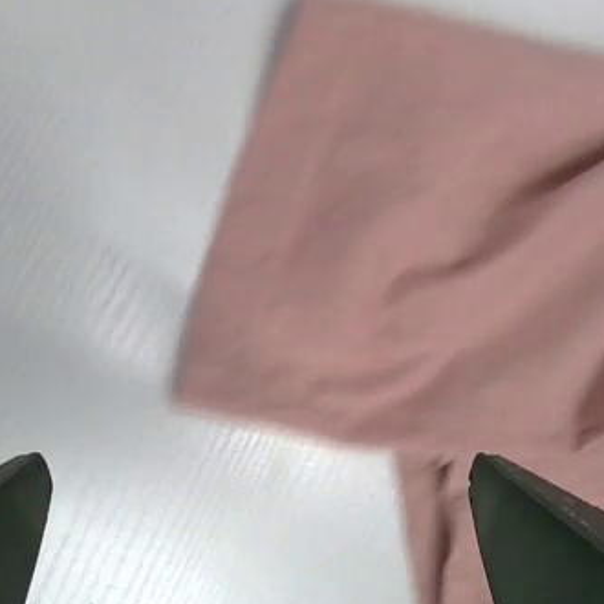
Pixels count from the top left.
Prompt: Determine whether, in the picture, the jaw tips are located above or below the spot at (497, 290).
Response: Below.

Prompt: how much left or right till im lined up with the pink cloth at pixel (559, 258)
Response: 123 mm to the right.

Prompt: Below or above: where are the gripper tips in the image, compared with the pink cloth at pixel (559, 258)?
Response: Below.

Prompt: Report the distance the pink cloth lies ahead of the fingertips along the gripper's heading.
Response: ~138 mm.

